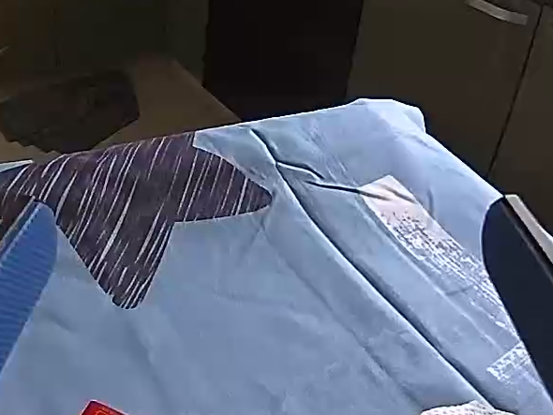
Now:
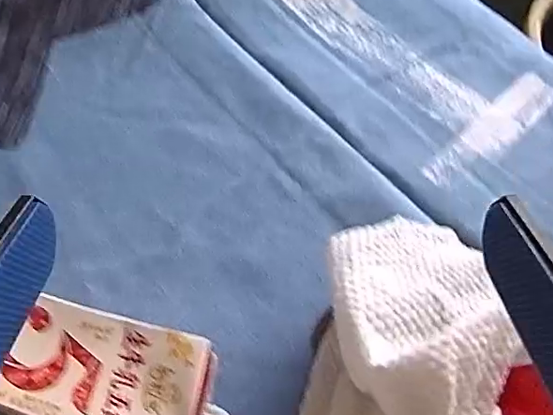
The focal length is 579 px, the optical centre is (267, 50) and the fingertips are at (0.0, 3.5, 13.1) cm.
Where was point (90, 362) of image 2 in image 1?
out of view
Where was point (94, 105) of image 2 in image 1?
[209, 286]
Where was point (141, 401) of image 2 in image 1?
out of view
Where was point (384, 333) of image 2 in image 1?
out of view
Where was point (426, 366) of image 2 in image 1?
out of view
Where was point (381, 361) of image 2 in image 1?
out of view
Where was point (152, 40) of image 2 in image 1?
[263, 237]
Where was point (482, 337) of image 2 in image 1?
out of view
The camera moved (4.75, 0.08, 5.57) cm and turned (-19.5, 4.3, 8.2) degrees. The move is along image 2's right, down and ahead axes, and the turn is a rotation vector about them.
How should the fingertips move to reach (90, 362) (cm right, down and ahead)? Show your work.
Same point in image 1: out of view, so can't triangulate
Depth by eye ≈ 18.7 cm
Right of the camera ≈ -6.6 cm
Down from the camera ≈ 11.7 cm
From the fingertips = (right, down, depth) - fingertips = (-6.6, 11.7, 18.7) - (0.0, 3.5, 13.1) = (-6.6, 8.2, 5.6) cm
Is that point where the fingertips would close? no
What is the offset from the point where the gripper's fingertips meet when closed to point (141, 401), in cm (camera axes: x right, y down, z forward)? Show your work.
Same point in image 1: out of view, so can't triangulate
Depth by eye ≈ 17.8 cm
Right of the camera ≈ -4.6 cm
Down from the camera ≈ 12.7 cm
From the fingertips = (right, down, depth) - fingertips = (-4.6, 12.7, 17.8) - (0.0, 3.5, 13.1) = (-4.6, 9.2, 4.7) cm
Is that point where the fingertips would close? no
